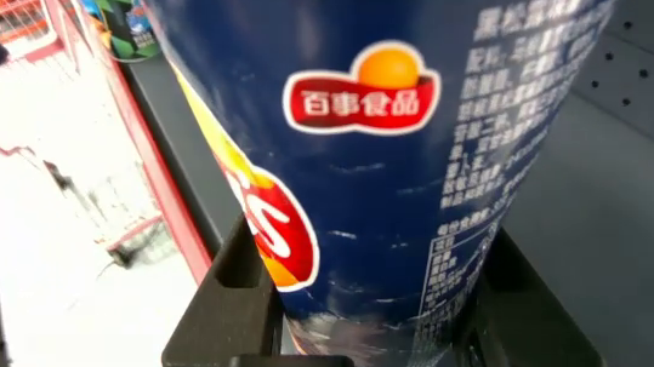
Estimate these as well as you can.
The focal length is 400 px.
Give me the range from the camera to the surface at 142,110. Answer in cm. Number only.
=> 35.7
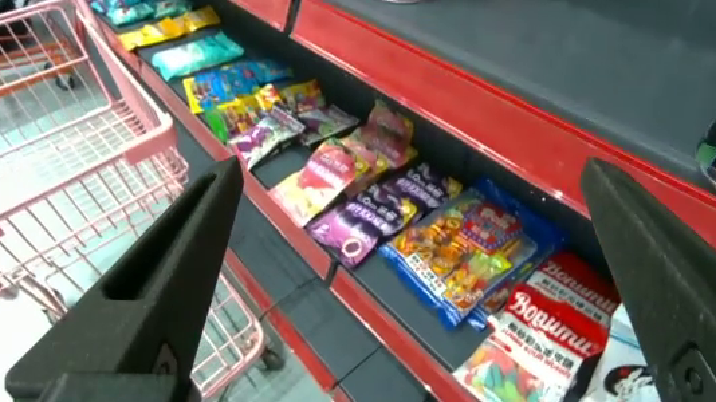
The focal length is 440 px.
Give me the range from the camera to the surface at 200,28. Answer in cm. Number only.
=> 128.8
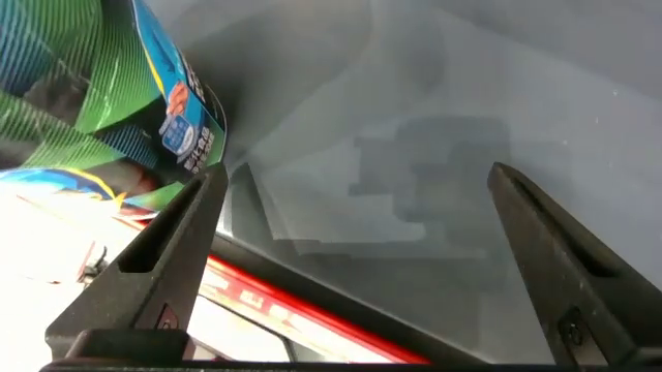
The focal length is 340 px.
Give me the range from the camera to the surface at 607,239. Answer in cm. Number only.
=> 14.5
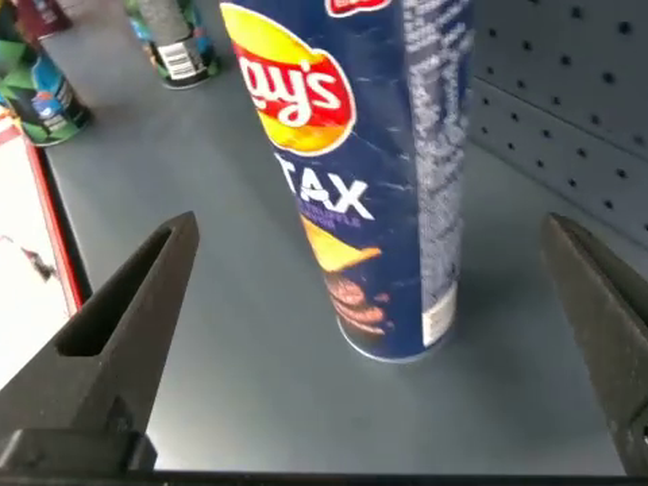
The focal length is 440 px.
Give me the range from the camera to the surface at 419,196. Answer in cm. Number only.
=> 14.4
